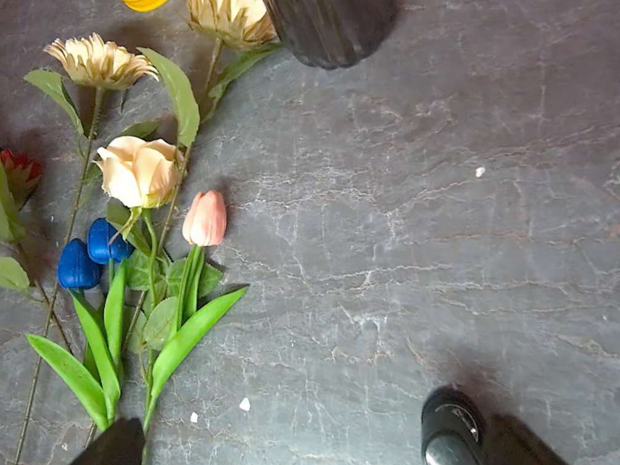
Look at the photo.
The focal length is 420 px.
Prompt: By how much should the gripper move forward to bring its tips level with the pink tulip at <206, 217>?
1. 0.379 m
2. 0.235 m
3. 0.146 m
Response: 2

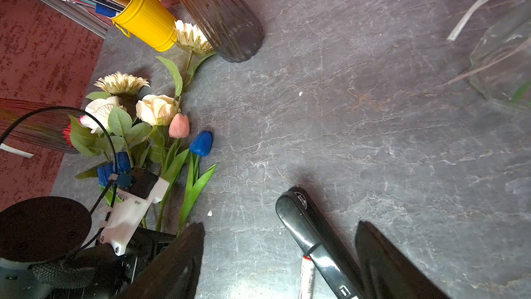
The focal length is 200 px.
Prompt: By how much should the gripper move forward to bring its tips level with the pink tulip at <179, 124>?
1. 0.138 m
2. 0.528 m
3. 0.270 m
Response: 3

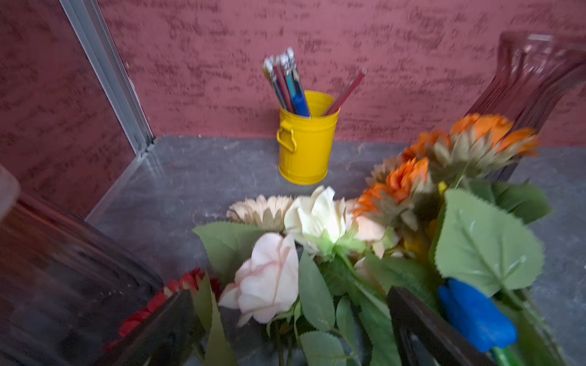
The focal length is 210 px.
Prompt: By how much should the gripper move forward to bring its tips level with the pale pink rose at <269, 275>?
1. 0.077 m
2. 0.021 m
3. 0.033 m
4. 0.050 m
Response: 4

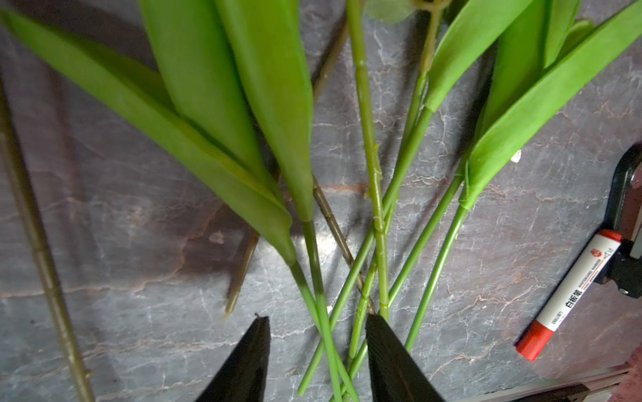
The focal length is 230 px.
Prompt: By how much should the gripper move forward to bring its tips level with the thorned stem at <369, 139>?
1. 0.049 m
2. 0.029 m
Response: 2

